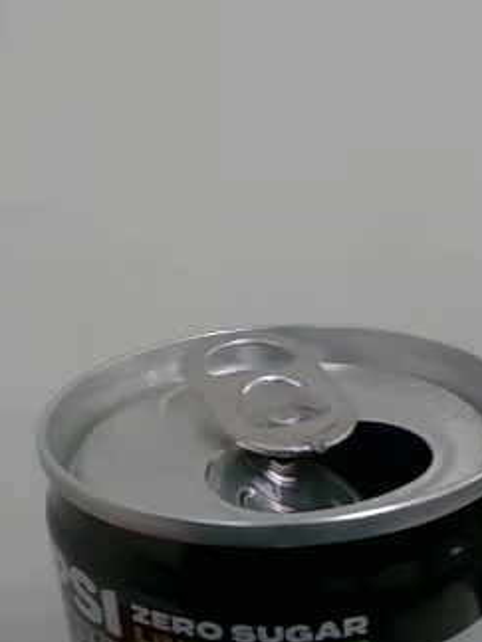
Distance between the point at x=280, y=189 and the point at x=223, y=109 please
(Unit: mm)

23

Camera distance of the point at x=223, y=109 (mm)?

195

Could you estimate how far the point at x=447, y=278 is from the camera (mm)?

229

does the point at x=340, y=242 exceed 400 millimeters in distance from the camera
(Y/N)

N.

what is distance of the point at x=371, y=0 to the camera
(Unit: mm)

208

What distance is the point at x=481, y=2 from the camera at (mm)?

222

